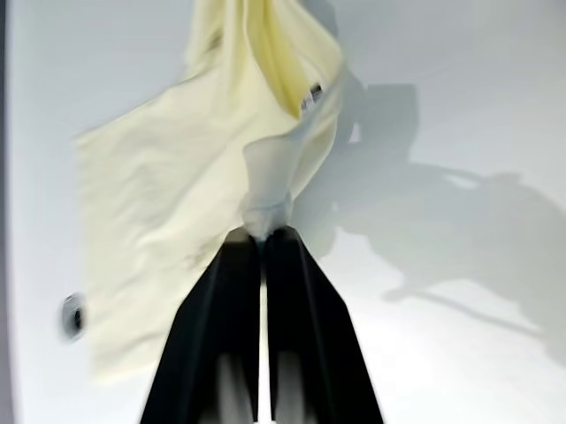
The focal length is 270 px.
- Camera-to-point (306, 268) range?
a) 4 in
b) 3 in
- b
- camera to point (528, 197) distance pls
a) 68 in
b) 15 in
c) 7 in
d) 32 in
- c
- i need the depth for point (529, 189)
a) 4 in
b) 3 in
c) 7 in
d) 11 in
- c
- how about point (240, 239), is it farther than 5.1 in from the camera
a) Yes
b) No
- b
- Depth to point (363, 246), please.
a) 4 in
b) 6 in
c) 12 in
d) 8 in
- d
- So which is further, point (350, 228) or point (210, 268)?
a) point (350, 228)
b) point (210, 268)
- a
